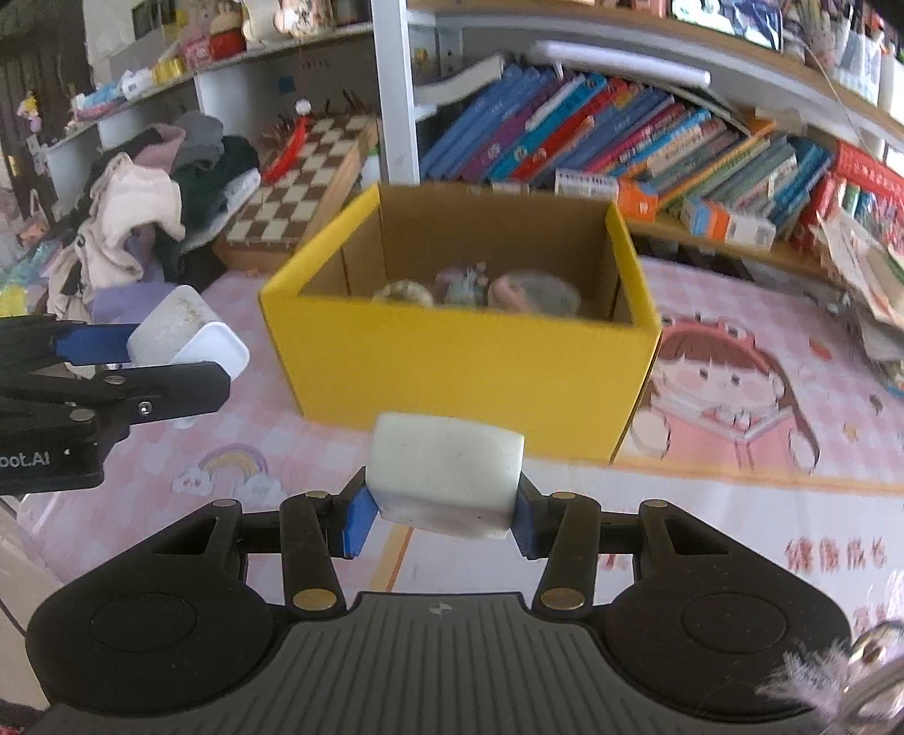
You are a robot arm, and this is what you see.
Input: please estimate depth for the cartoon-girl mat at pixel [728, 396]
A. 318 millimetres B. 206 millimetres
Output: A
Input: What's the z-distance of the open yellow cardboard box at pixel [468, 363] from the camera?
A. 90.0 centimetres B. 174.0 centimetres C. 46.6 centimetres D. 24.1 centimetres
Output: D
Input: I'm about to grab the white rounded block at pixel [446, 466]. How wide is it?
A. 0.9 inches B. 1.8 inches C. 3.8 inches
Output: B
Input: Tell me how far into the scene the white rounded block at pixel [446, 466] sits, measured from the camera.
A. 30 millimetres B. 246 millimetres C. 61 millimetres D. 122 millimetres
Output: D
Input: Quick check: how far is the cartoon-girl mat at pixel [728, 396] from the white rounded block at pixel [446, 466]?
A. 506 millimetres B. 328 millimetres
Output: B
